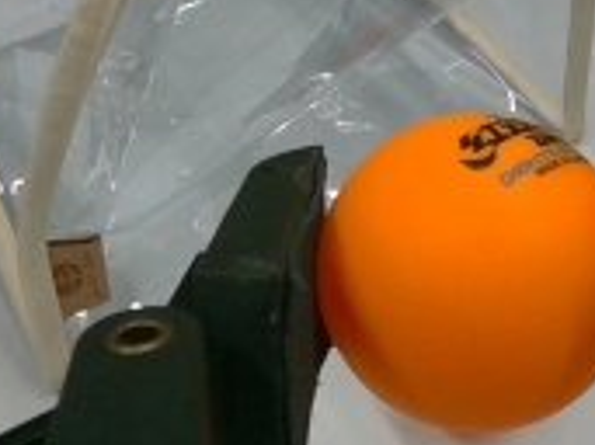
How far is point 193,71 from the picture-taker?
390 mm

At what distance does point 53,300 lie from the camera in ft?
0.896

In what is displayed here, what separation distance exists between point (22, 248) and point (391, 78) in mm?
197

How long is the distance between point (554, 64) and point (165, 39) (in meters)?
0.204

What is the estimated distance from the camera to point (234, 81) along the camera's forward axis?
1.261 feet

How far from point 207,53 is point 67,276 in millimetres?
166

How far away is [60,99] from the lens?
0.225 meters

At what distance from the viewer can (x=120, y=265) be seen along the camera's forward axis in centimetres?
32.3

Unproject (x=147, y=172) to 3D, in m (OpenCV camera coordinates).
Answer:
(-0.065, -0.023, 0.352)

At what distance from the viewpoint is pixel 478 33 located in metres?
0.387

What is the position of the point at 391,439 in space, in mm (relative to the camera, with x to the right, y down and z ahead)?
(34, 76, 269)

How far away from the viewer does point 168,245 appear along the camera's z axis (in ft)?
1.072

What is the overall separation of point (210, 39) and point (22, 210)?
0.603 ft

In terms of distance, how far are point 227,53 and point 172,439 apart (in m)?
0.356

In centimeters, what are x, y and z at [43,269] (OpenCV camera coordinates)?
(-8.2, 1.5, 26.6)

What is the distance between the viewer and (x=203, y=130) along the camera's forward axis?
0.366 meters

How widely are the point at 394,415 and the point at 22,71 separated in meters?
0.256

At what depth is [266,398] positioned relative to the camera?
0.074 meters
